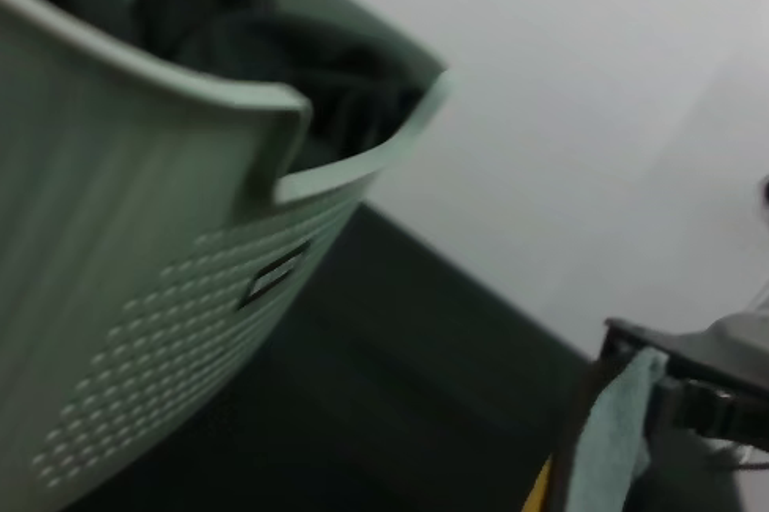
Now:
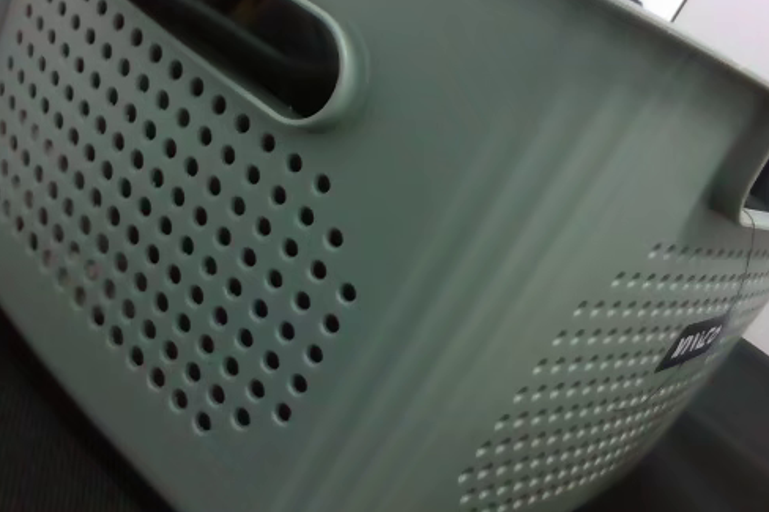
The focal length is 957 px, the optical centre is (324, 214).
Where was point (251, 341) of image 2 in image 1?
out of view
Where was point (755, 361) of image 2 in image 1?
[380, 225]
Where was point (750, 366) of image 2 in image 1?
[376, 231]
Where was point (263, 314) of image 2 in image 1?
out of view
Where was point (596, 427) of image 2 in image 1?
[182, 369]
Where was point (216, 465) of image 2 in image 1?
out of view
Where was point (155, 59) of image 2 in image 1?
out of view
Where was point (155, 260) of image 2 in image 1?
out of view
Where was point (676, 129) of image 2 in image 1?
[195, 149]
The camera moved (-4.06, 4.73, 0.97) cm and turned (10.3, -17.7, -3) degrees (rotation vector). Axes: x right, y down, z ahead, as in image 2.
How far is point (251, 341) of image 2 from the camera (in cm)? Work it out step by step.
Match in image 1: out of view, so can't triangulate
Depth ≈ 26.5 cm
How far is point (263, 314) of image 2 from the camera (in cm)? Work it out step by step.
Match in image 1: out of view, so can't triangulate
Depth ≈ 26.1 cm
